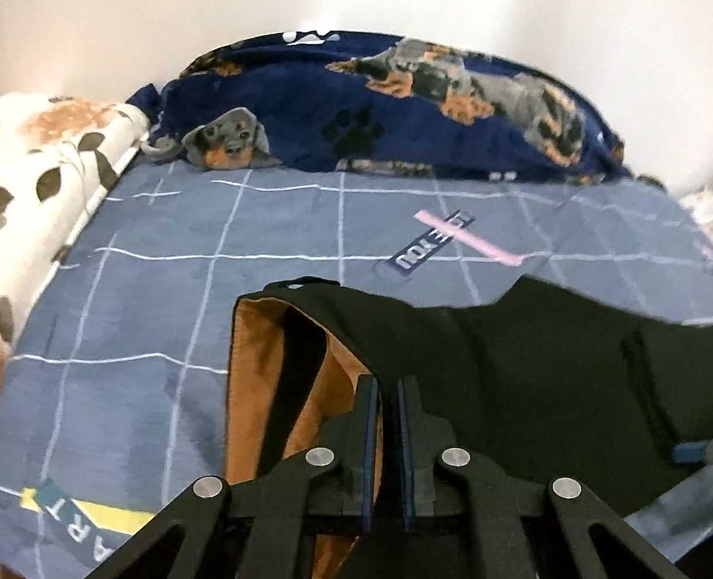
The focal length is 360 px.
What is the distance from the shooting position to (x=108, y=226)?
357 millimetres

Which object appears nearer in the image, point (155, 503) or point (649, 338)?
point (155, 503)

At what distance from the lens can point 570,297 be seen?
31.7 cm

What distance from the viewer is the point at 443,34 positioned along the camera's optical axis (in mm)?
498

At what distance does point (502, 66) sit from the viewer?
0.506 metres

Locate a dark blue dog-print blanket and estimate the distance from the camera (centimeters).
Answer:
[395,112], 43.1 centimeters

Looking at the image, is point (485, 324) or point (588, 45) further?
point (588, 45)

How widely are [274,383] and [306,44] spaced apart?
1.705 ft

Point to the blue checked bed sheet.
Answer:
(149, 305)

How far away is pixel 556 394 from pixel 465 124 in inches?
14.55

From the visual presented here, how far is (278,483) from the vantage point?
0.071m

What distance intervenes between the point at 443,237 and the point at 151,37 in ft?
1.930

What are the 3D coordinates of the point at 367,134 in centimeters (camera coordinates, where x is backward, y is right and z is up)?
(-43.6, 1.2, 20.1)

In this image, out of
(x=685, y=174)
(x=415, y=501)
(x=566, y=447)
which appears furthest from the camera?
(x=685, y=174)

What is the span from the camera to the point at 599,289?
35.9 cm

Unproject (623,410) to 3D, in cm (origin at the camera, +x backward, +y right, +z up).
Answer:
(-23.8, 23.1, -10.7)

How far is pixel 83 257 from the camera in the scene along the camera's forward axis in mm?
314

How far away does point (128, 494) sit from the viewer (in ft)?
0.588

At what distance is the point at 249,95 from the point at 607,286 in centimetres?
52.8
